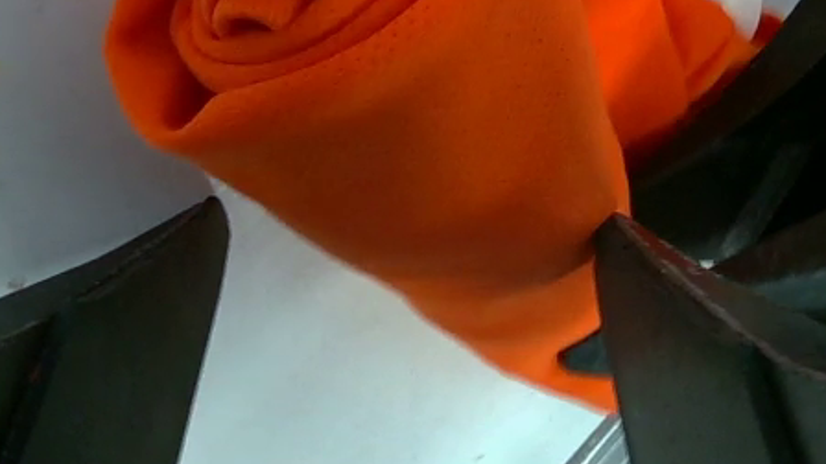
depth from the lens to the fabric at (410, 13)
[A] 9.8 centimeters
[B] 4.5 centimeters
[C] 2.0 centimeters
A
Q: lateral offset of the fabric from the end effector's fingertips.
0.2 centimeters to the right
